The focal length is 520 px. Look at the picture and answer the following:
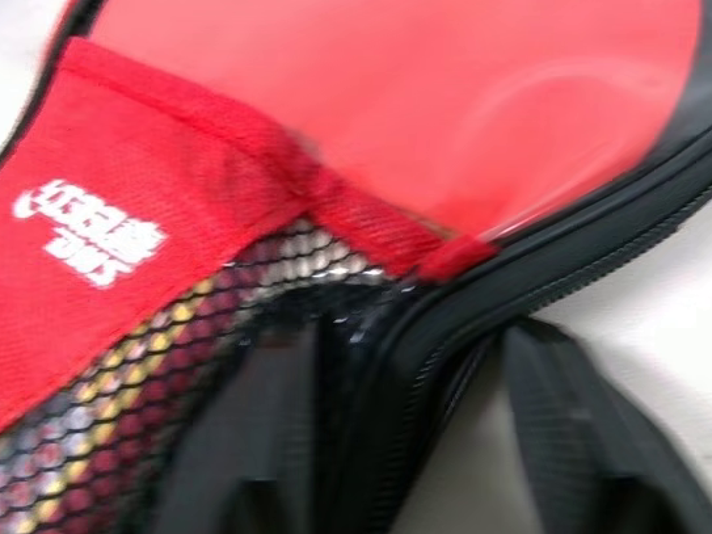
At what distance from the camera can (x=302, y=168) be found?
0.10 m

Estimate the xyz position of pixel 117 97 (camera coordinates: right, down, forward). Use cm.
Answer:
(-5.5, -3.9, 11.8)

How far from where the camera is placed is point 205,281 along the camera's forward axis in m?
0.09

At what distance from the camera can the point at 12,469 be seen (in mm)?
80

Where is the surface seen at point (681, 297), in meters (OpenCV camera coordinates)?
(0.063, 0.006, 0.100)

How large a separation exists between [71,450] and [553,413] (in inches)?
2.94

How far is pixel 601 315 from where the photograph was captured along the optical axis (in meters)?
0.09

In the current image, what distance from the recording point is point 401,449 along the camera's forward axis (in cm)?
8.8

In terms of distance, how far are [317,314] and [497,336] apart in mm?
32

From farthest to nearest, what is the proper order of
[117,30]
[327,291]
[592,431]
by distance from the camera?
[117,30] > [327,291] > [592,431]

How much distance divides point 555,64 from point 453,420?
70 mm

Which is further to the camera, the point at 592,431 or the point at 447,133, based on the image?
the point at 447,133

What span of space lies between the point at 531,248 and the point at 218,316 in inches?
2.15

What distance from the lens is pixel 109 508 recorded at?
7.7 cm

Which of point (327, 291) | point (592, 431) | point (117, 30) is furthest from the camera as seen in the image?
point (117, 30)

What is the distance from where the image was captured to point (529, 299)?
8.6cm

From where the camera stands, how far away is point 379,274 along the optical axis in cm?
9.3

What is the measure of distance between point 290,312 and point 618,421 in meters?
0.05

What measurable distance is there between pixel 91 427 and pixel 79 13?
109 millimetres

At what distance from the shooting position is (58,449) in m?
0.08

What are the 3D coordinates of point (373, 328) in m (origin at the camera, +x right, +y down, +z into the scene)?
(0.003, 0.011, 0.089)

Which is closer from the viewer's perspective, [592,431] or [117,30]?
[592,431]

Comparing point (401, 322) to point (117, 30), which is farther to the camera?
point (117, 30)
